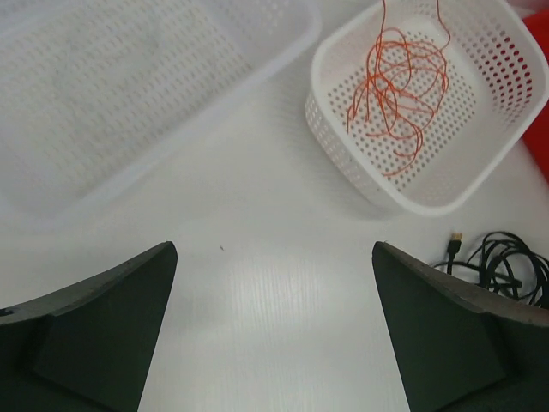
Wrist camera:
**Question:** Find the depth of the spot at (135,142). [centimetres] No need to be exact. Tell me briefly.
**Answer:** 38 cm, roughly.

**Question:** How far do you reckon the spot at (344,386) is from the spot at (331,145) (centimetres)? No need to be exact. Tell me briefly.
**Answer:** About 29 cm apart.

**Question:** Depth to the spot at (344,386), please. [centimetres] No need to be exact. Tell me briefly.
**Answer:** The spot at (344,386) sits about 40 cm away.

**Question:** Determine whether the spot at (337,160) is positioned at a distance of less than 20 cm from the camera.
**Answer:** No.

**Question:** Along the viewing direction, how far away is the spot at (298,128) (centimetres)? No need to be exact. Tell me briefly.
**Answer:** I'd estimate 44 cm.

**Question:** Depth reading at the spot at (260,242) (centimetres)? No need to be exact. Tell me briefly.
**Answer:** It's about 40 cm away.

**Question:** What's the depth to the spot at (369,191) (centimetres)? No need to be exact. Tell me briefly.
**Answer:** It's roughly 40 cm from the lens.

